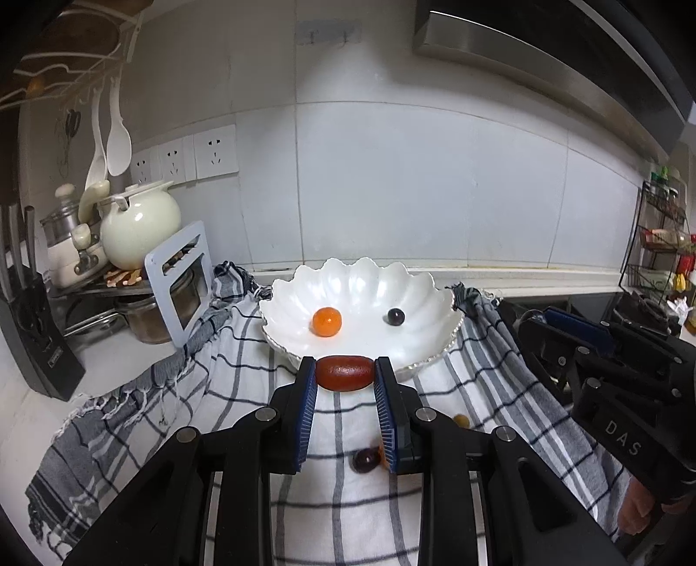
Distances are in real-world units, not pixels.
* **range pixel 433,322 to pixel 412,347:** 5.4 cm
* **pixel 526,415/pixel 138,196 closer to camera:** pixel 526,415
* **pixel 433,322 camera range:** 39.2 cm
* **measured depth of pixel 312,498:** 19.7 cm
* **camera depth of pixel 412,347:** 37.5 cm
* **distance from camera to pixel 245,174:** 41.8 cm
* **sensor-to-pixel 489,394 distance:** 28.3 cm
